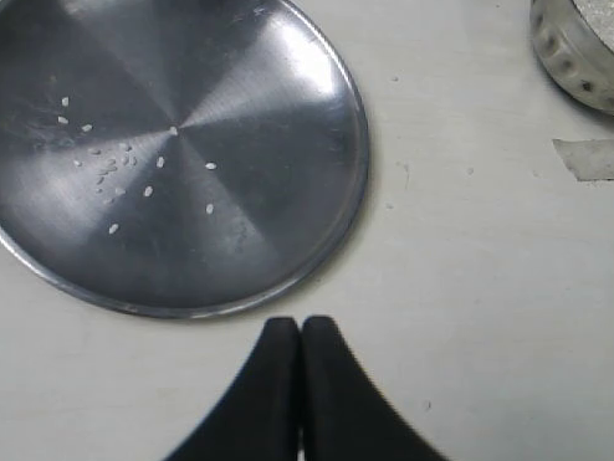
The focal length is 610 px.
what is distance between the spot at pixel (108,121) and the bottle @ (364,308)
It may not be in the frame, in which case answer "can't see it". can't see it
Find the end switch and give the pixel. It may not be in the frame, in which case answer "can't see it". can't see it
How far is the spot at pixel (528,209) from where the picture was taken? Around 36.2 cm.
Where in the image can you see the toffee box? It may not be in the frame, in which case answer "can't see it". can't see it
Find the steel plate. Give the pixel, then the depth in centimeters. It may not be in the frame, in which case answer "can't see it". (259,80), 32.8 cm
